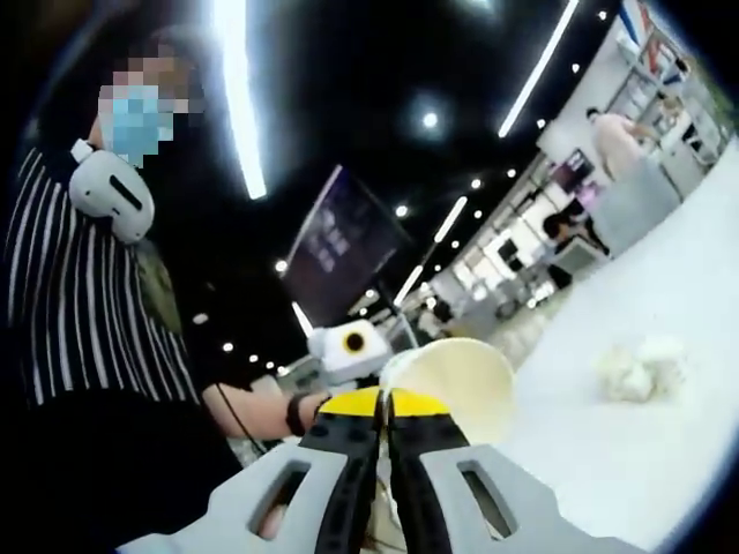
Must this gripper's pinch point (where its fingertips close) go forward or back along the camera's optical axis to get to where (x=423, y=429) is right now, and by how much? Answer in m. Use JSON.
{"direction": "back", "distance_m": 0.052}

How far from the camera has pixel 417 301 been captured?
21.449ft

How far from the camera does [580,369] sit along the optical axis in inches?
15.81

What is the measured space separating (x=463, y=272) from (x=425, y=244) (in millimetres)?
1546

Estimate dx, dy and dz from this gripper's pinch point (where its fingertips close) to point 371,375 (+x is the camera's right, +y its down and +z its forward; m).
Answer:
(-0.024, 0.056, 0.146)

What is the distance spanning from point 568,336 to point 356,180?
0.814 m

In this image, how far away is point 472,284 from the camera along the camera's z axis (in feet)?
19.638

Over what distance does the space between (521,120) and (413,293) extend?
504.8cm

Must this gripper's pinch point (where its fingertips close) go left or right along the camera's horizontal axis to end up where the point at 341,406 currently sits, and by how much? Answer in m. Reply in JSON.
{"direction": "left", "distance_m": 0.028}

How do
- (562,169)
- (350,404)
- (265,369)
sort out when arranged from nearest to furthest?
(350,404), (562,169), (265,369)

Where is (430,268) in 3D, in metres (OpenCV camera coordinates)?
(1.295, -0.339, 6.509)

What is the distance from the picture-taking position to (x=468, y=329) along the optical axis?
5.172m

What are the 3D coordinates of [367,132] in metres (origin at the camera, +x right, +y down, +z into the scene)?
(-0.158, -1.663, 2.377)

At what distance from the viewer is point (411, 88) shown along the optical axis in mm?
2087

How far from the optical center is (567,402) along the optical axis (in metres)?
0.344

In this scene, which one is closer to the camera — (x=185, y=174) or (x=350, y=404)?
(x=350, y=404)

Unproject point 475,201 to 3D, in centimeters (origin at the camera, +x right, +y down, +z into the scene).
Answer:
(209.2, -178.8, 503.2)

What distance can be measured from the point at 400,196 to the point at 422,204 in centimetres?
63.0

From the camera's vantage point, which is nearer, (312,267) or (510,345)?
(312,267)

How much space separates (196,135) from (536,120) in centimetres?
544.8

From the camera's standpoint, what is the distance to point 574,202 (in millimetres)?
3728

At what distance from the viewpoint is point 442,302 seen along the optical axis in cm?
610.7

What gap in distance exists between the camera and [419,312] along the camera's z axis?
637.6 cm

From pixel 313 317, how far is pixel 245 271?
2707 mm

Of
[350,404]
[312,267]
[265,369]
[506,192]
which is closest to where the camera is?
[350,404]

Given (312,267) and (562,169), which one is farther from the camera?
(562,169)

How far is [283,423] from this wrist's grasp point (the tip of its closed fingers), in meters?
0.306
